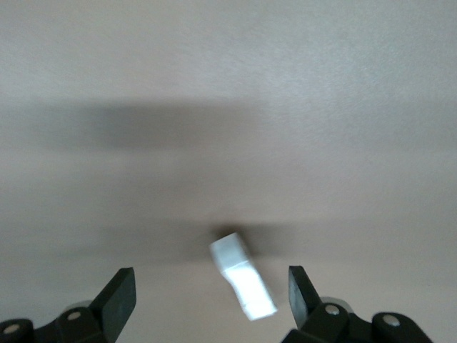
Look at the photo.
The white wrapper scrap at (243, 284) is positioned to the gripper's right.
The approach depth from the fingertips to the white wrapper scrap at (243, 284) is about 2.8 cm.
